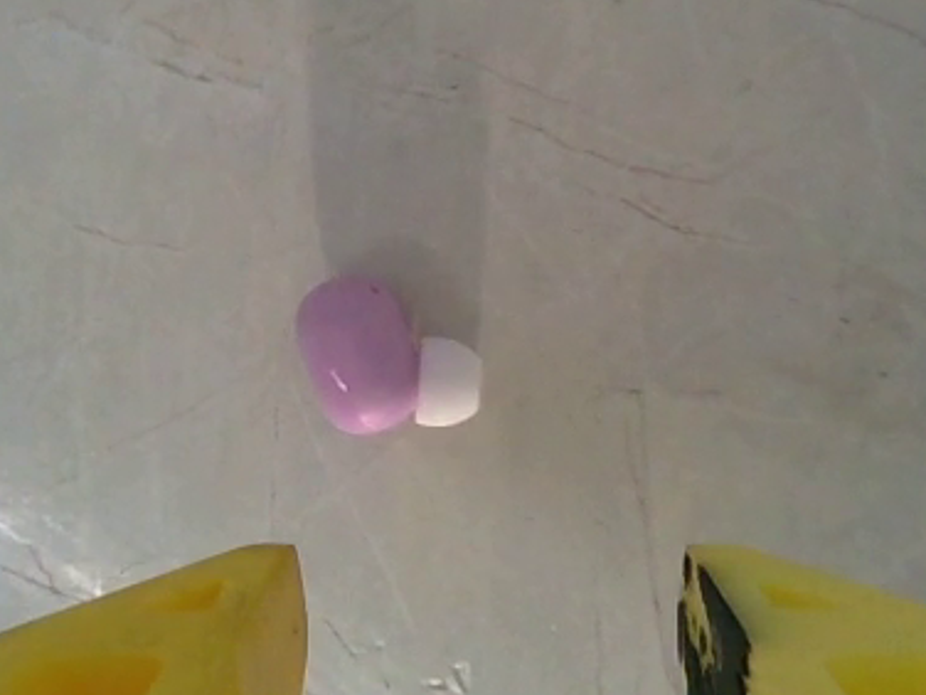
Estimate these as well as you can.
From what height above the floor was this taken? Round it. About 14 centimetres
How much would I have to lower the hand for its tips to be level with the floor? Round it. About 5 centimetres
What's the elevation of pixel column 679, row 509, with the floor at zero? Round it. About 0 centimetres
